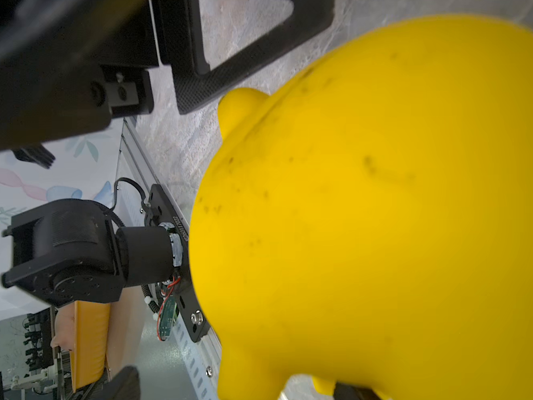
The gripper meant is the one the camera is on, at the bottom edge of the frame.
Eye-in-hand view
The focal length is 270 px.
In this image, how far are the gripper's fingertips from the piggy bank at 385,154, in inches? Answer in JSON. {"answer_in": 3.3}
